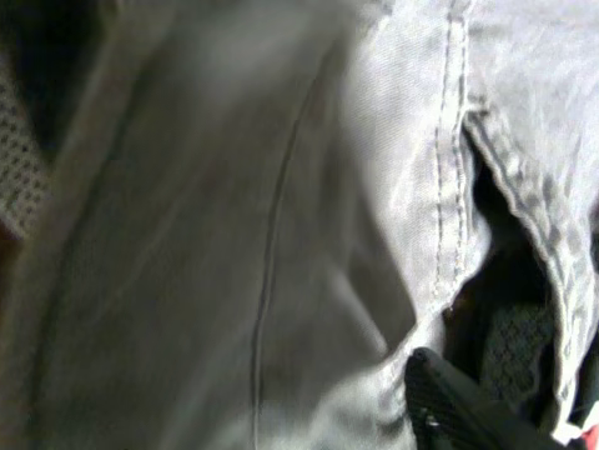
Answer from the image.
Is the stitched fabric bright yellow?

No, the stitched fabric is grey.

Can you estimate how far the grey cloth at pixel (209, 224) is from the spot at (338, 84)? A rough figure will do.

0.05 meters

how about the grey cloth at pixel (209, 224), is it farther than 0.07 meters from the camera

yes

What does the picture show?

A blurry close-up of rumpled grey fabric with stitched seams, with dark, textured material visible around it and in an opening on the right.

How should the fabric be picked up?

Pinch a raised fold or a stitched edge and lift slowly, so that it doesn't snag on anything around it.

